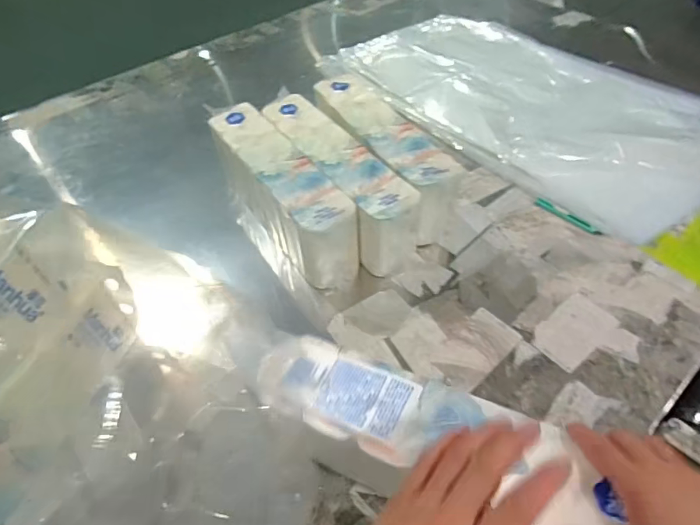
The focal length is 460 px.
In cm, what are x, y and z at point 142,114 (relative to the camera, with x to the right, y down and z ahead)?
(-50.5, -36.1, 112.6)

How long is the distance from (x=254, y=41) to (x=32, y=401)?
1175mm

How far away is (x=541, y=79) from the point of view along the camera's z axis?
1103mm

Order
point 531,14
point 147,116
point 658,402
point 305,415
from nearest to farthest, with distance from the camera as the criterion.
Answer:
point 305,415 < point 658,402 < point 147,116 < point 531,14

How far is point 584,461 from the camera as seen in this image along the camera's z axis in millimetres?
369

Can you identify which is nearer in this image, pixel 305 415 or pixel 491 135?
pixel 305 415

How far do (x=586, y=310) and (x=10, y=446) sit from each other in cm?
77.9

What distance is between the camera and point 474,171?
37.08 inches

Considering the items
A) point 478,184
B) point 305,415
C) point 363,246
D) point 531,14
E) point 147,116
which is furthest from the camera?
point 531,14

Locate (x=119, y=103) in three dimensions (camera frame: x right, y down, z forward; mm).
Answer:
(-576, -397, 1154)

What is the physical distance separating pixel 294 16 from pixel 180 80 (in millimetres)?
492

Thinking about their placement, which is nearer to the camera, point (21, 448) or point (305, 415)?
point (305, 415)

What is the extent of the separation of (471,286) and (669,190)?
1.495ft

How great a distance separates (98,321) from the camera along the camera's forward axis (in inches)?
24.45

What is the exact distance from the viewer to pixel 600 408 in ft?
1.97

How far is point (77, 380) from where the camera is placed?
605mm

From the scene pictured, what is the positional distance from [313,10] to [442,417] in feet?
4.85

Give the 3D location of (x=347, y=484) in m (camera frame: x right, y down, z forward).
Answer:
(-0.003, 0.262, 0.546)

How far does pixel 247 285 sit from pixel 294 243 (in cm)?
23.1

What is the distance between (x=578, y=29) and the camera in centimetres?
131.4

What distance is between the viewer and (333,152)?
0.77 metres

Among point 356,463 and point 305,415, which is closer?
point 305,415

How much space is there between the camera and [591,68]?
1.13 meters
